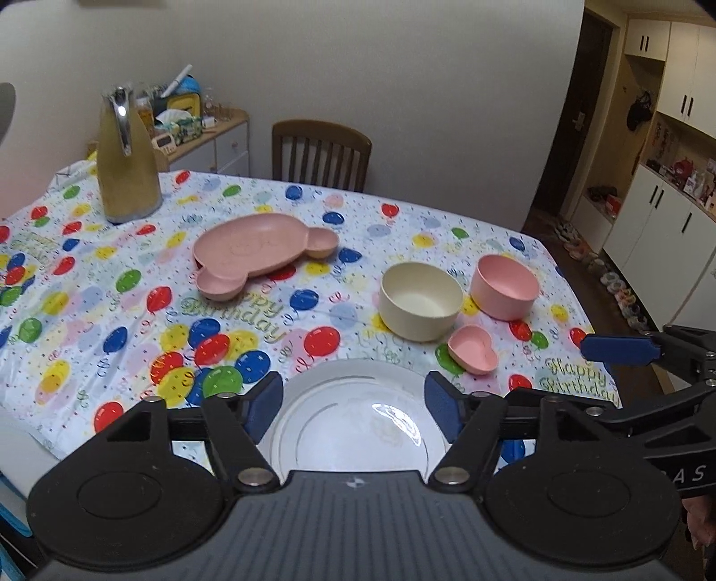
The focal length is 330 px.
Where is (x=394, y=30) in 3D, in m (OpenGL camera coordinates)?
(0.150, 0.992, -0.944)

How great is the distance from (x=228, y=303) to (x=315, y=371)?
17.8 cm

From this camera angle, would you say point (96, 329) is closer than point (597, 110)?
Yes

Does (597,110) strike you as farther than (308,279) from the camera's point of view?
Yes

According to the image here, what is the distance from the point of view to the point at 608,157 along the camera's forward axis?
2.176m

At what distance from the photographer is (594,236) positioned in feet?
7.428

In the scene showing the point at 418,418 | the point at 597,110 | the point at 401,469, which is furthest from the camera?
the point at 597,110

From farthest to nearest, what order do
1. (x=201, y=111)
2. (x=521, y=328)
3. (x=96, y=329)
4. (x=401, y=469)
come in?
(x=201, y=111) > (x=521, y=328) > (x=96, y=329) > (x=401, y=469)

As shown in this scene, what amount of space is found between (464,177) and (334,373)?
1208 millimetres

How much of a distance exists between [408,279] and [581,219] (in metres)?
2.888

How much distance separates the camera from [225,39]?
0.986 m

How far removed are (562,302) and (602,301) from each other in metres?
1.915

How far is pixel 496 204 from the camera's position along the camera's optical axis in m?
1.338

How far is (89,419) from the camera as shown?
263 millimetres

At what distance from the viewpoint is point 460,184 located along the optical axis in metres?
1.308

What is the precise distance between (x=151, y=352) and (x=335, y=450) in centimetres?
24.9

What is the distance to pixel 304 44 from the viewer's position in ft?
3.311

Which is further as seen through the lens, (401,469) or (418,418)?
(418,418)

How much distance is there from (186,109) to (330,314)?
1.057 m

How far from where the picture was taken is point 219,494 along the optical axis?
52 mm

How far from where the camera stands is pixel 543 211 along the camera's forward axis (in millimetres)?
2777

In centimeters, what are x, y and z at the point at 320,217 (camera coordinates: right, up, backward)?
(-6.7, 15.6, -63.6)

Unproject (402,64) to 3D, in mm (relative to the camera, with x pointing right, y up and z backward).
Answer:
(180, 878, -1030)
